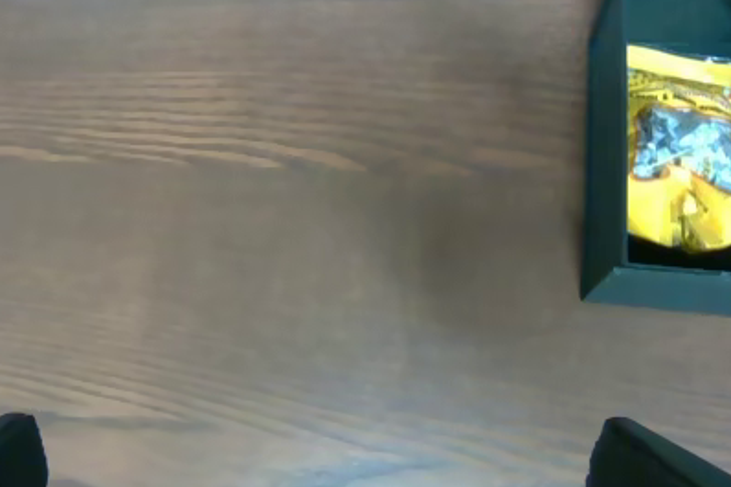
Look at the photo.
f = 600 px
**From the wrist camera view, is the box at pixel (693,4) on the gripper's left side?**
Nope

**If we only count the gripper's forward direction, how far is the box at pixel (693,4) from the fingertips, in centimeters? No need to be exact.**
30 centimeters more.

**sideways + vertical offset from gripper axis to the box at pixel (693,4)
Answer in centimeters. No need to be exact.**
Move 22 centimeters right and 4 centimeters up.

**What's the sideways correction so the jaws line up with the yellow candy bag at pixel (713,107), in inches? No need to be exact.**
It comes to 9 inches right.

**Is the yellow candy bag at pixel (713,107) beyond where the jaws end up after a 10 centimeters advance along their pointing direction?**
Yep

